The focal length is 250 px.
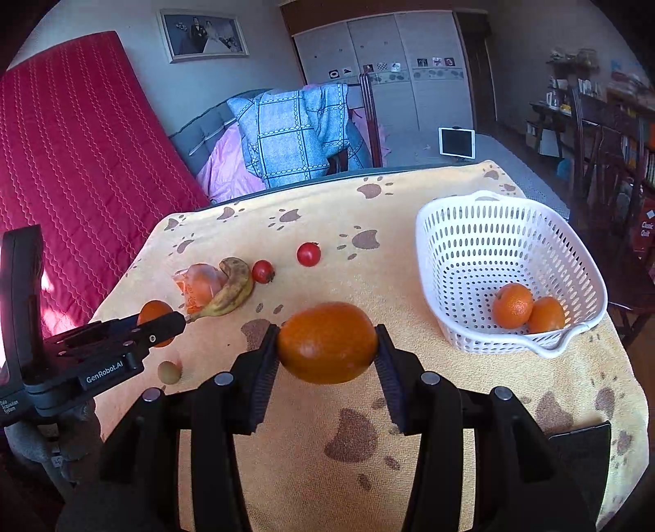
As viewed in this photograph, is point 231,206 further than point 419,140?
No

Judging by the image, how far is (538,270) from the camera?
19.6 centimetres

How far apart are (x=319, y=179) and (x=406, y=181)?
0.204 metres

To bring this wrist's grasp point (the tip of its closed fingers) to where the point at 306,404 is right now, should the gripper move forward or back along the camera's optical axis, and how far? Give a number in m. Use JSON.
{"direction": "forward", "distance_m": 0.057}

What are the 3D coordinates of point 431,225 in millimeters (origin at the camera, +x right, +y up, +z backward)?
(105, 42, -231)

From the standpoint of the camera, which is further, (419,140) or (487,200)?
(419,140)

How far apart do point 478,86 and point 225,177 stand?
5101 mm

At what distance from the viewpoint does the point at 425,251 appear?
0.635 feet

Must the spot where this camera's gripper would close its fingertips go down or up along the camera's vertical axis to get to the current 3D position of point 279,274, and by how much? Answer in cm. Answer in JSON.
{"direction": "up", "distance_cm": 2.9}

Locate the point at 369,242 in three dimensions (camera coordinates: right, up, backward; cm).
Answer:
(5.8, 3.4, -32.5)

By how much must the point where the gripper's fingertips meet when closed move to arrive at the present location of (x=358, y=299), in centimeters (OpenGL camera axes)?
(3.4, 0.4, -12.9)

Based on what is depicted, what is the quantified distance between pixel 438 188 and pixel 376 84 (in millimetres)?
3482

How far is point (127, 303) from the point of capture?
356mm

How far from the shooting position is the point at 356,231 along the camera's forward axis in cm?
35.0

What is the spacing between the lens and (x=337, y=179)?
1.753ft

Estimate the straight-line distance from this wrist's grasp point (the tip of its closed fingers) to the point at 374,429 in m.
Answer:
0.095

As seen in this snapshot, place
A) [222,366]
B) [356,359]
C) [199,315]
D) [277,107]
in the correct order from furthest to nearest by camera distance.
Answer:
[277,107], [199,315], [222,366], [356,359]

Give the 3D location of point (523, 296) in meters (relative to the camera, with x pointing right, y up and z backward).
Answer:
(0.163, -0.023, -0.159)

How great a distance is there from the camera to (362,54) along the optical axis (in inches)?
99.90

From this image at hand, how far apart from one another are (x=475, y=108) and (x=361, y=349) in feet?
12.947

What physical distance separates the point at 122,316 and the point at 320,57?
3947 millimetres

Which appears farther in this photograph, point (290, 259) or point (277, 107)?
point (277, 107)

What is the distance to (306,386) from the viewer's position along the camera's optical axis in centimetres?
19.9

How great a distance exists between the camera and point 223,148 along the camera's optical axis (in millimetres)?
1313

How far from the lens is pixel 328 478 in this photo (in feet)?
0.443

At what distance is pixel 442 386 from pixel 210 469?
0.073 metres

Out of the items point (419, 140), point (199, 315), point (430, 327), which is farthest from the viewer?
point (419, 140)
